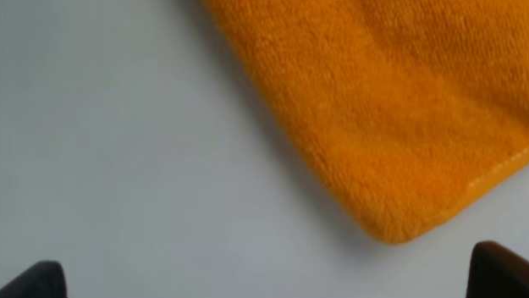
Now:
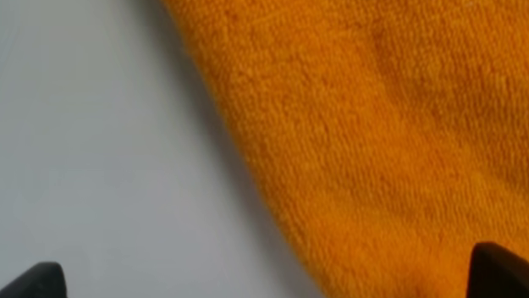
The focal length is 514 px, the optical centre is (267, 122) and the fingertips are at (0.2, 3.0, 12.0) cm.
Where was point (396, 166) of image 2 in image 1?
[389, 98]
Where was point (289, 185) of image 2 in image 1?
[309, 123]
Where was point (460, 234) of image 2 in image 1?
[445, 146]
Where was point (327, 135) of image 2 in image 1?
[333, 80]
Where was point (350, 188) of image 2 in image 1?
[356, 120]
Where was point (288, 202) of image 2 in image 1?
[311, 137]
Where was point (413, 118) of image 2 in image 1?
[397, 59]
